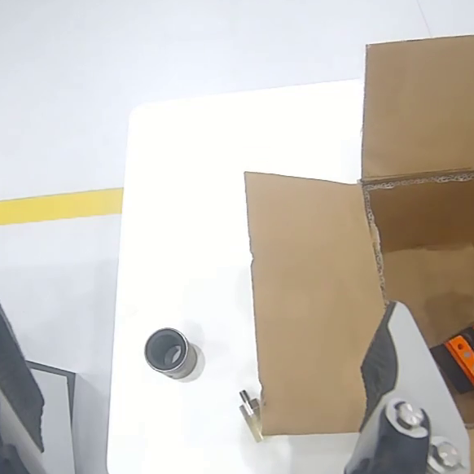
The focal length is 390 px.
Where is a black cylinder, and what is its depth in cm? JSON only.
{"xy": [172, 353], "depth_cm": 44.6}
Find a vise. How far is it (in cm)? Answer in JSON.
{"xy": [470, 362], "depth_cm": 41.0}
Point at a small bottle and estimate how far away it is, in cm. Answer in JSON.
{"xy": [250, 424], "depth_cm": 46.7}
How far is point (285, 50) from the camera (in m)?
1.469
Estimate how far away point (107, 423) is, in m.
1.090
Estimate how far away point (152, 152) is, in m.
0.623
